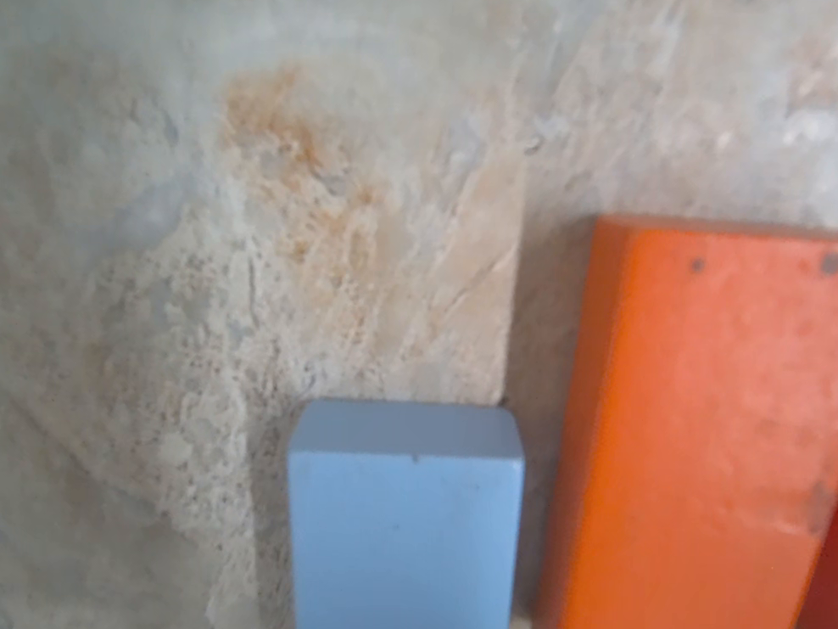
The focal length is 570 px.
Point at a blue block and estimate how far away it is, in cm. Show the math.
Location: (405, 598)
Edges: (293, 610), (508, 621)
Size in the image = sqrt((508 - 293)^2 + (621 - 610)^2) = 215 px
Real size: about 2.8 cm
Depth = focal length * real size / size in the image = 570 * 2.8 / 215 = 7.4 cm
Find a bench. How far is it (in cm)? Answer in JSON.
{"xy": [54, 175], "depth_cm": 7.2}
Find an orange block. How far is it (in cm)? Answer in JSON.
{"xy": [716, 457], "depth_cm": 6.2}
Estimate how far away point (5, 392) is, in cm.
8.2
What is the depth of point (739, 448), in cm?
6.2
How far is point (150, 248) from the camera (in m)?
0.07
